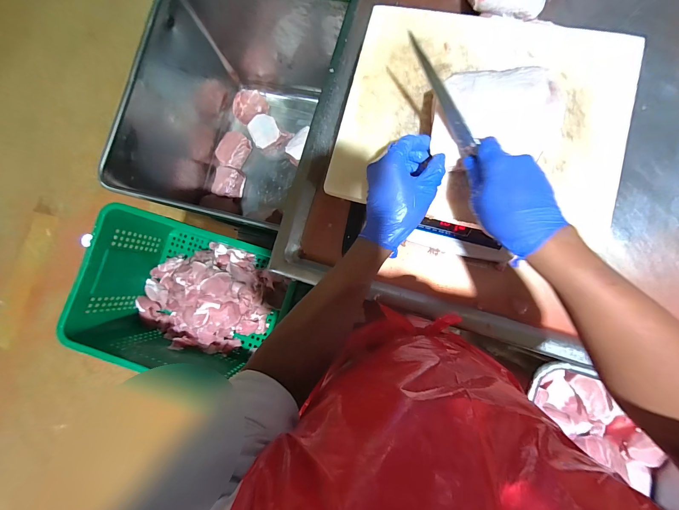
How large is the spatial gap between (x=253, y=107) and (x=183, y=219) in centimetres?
67.3

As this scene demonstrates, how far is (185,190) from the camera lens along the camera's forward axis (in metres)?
1.217

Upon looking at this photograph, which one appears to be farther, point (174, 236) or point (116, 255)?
point (174, 236)

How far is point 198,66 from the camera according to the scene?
1.140 m

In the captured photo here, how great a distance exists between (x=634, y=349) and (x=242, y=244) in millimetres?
709

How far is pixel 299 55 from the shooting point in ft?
4.437

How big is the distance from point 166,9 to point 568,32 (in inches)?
42.99

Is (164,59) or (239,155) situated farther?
(239,155)

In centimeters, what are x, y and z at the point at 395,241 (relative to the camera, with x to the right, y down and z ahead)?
(6.6, -1.5, 35.8)

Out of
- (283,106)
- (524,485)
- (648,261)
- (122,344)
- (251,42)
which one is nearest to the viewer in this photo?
(524,485)

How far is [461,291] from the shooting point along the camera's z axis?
0.581m

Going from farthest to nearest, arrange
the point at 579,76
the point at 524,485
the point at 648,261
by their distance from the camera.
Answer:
the point at 648,261, the point at 579,76, the point at 524,485

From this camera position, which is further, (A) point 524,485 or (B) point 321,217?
(B) point 321,217

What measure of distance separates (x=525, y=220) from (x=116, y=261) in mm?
962

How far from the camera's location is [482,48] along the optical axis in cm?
44.7

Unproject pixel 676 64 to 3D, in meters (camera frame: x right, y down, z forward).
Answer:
(0.652, -0.369, 0.595)

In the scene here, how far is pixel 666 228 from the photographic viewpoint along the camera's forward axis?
56.2cm

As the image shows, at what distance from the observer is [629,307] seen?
266mm

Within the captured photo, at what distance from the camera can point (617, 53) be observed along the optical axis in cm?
41.2

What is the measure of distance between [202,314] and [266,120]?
858 mm

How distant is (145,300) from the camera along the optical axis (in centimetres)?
97.0

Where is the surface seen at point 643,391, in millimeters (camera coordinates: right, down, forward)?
(260, 116, 263)

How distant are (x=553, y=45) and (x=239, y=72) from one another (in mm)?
1266
